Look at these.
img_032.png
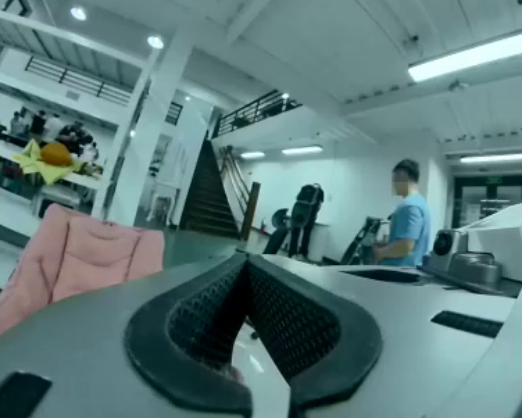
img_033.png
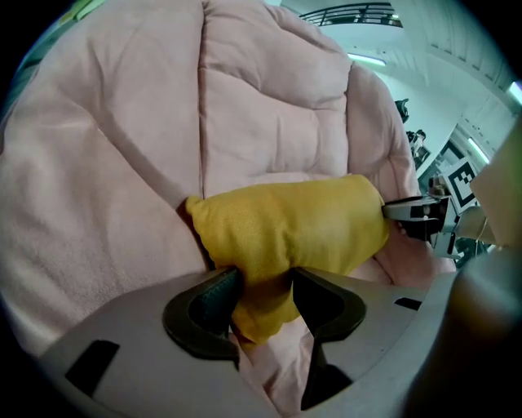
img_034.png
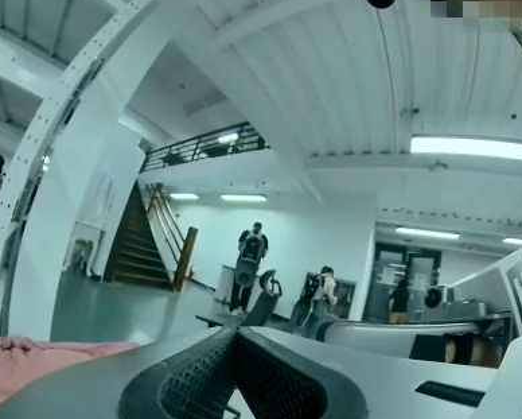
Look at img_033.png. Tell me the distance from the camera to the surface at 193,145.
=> About 0.4 feet from the camera.
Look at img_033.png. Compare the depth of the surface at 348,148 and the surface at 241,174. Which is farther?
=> The farther one is the surface at 348,148.
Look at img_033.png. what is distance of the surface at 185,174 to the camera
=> About 0.4 feet from the camera.
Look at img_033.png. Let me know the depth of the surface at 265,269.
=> Close to 0.3 feet.
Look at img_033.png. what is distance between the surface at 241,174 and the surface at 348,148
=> 0.9 feet or so.
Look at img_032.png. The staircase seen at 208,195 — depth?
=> 14.3 feet.
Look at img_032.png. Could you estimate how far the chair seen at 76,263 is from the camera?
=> Roughly 2.7 feet from the viewpoint.
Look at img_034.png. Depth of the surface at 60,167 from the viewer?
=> About 2.1 feet from the camera.
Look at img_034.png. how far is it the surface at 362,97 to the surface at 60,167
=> Close to 7.7 feet.
